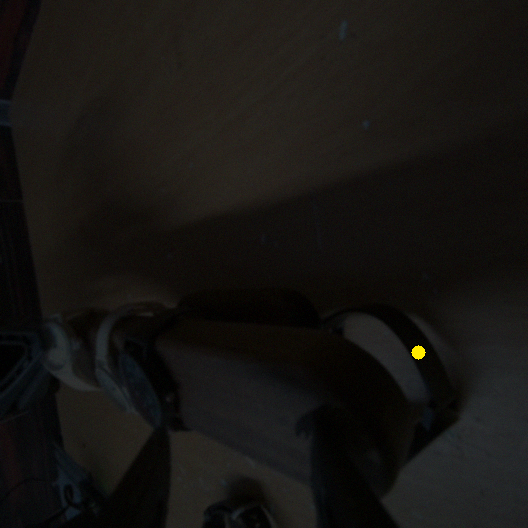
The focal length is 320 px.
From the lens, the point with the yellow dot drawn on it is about 129 mm away.
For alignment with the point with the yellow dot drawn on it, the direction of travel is right.
